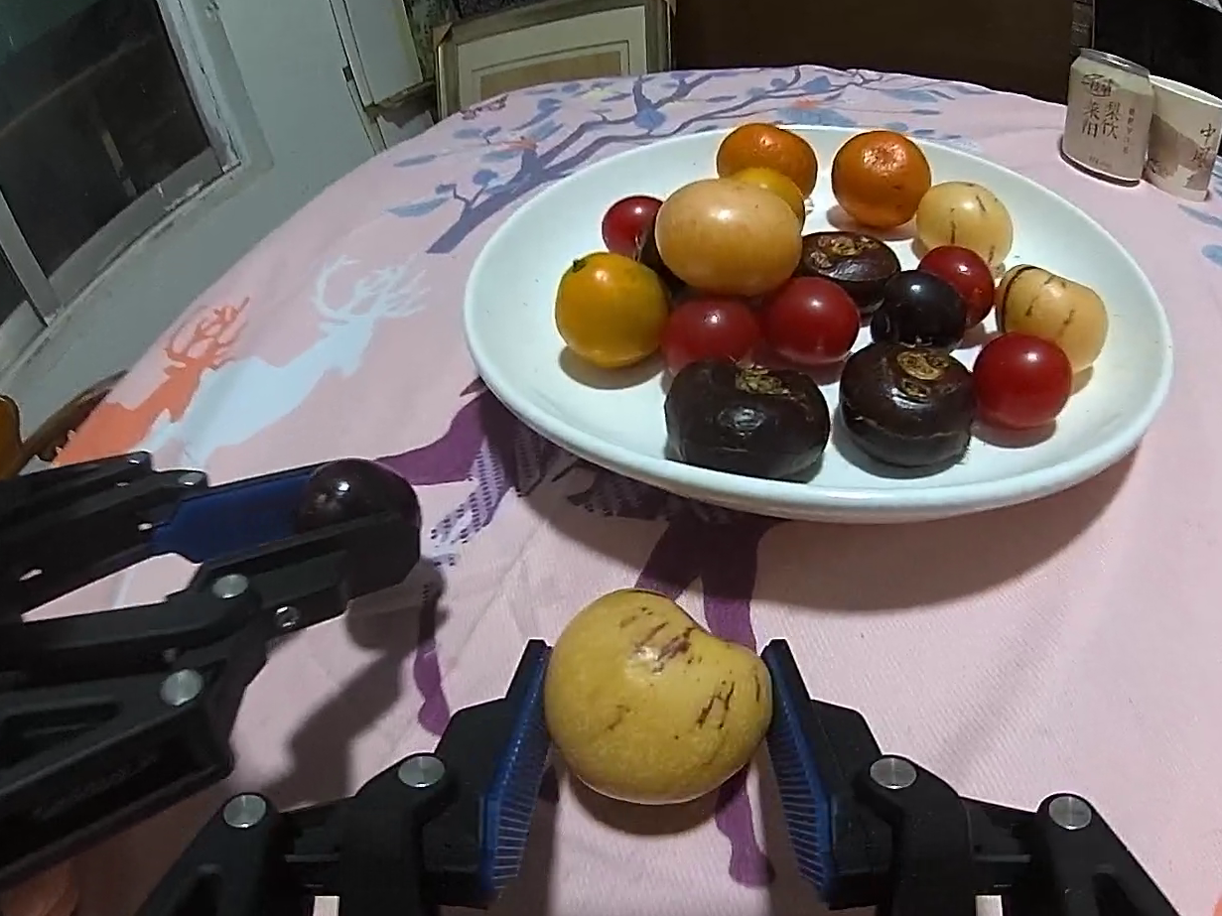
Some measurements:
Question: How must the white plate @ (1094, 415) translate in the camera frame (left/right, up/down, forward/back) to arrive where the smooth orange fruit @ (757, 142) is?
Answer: left: 9 cm, up: 13 cm, forward: 9 cm

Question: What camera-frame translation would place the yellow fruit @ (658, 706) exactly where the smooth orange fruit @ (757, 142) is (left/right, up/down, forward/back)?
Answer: right: 4 cm, up: 19 cm, forward: 14 cm

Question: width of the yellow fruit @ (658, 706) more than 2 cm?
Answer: yes

